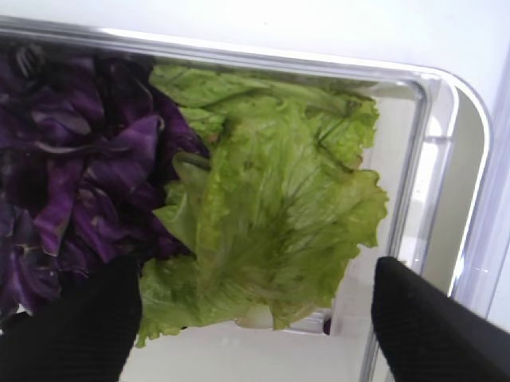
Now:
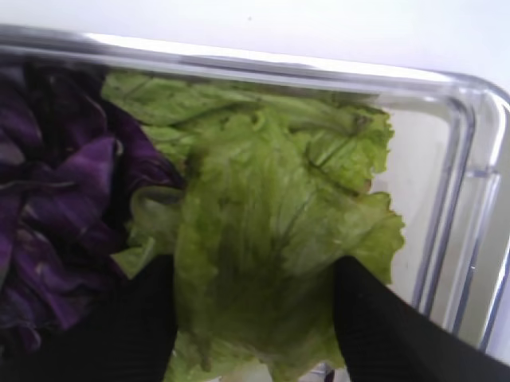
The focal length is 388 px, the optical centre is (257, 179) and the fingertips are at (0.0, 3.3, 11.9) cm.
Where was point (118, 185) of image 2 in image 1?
[159, 155]
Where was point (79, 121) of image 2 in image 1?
[131, 102]
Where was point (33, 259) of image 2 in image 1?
[90, 214]
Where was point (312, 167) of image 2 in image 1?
[320, 147]
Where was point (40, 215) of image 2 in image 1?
[98, 176]
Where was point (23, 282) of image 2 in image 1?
[78, 236]
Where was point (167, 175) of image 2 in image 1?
[198, 148]
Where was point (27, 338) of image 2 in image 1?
[79, 281]
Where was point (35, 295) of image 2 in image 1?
[87, 247]
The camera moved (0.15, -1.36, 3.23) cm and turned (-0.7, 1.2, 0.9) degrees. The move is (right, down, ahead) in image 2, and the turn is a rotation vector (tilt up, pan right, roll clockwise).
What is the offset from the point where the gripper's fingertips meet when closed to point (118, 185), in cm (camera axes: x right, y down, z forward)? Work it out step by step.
In image 1: (159, 155)
Lens distortion: small
Without the rotation = (159, 155) rotated by (0.7, -1.2, -0.9) degrees = (150, 152)
Parallax in y = 152 − 185 = -33 px
Pixels from centre = 152 − 179 = -27 px
Depth = (focal length × move down − pixels from centre × move ahead) / parallax = (388 × (-1.36) − (-27) × 3.23) / (-33) = (-527.68 − (-87.21)) / (-33) = -440.47 / (-33) = 13.3 cm
Right of the camera = (x − centre x) × depth / focal length = (118 − 257) × 13.3 / 388 = -4.8 cm
Down from the camera = (y − centre y) × depth / focal length = (185 − 179) × 13.3 / 388 = 0.2 cm
From the fingertips = (right, down, depth) − fingertips = (-4.8, 0.2, 13.3) − (0.0, 3.3, 11.9) = (-4.8, -3.1, 1.4) cm
Between the fingers? no
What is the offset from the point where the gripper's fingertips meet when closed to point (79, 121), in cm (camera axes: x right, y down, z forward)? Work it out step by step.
In image 1: (131, 102)
Lens distortion: small
Without the rotation = (131, 102) rotated by (0.7, -1.2, -0.9) degrees = (120, 99)
Parallax in x = 120 − 79 = 41 px
Pixels from centre = 120 − 257 = -137 px
Depth = (focal length × move right − pixels from centre × move ahead) / parallax = (388 × 0.15 − (-137) × 3.23) / 41 = (58.2 − (-442.51)) / 41 = 500.71 / 41 = 12.2 cm
Right of the camera = (x − centre x) × depth / focal length = (79 − 257) × 12.2 / 388 = -5.6 cm
Down from the camera = (y − centre y) × depth / focal length = (121 − 179) × 12.2 / 388 = -1.8 cm
From the fingertips = (right, down, depth) − fingertips = (-5.6, -1.8, 12.2) − (0.0, 3.3, 11.9) = (-5.6, -5.1, 0.3) cm
Between the fingers? no
